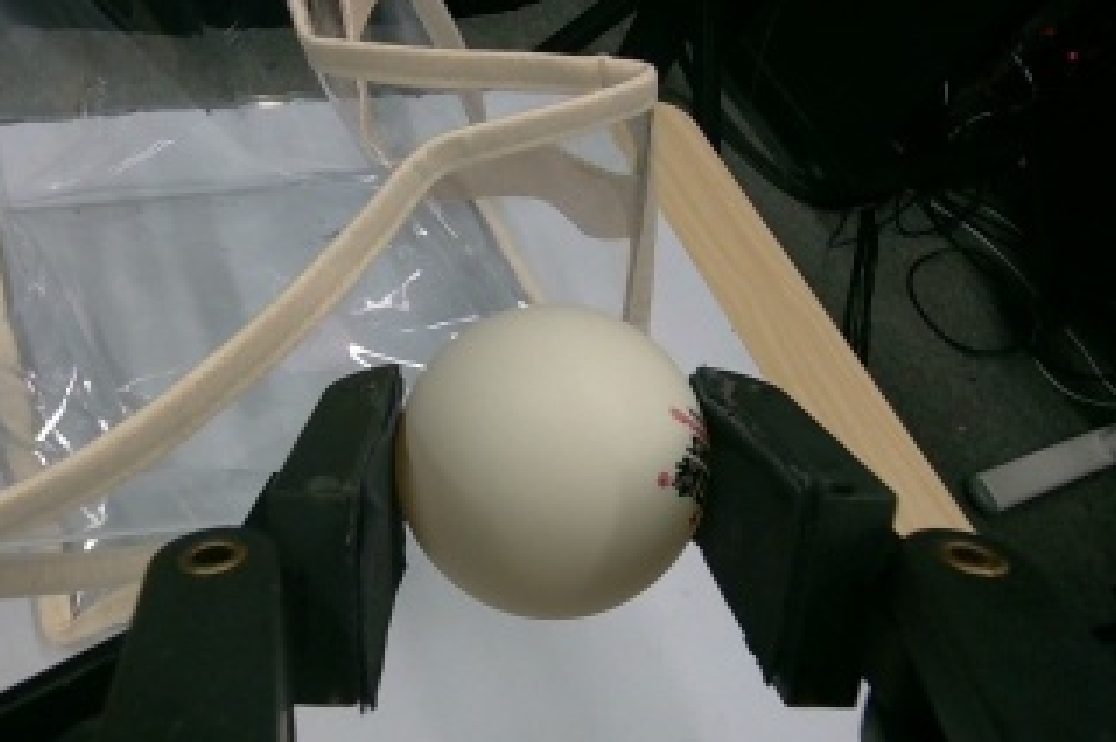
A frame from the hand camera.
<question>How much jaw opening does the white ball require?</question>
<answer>3.5 cm</answer>
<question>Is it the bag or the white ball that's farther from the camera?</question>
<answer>the bag</answer>
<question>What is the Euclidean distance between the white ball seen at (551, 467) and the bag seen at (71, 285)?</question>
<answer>32.4 cm</answer>
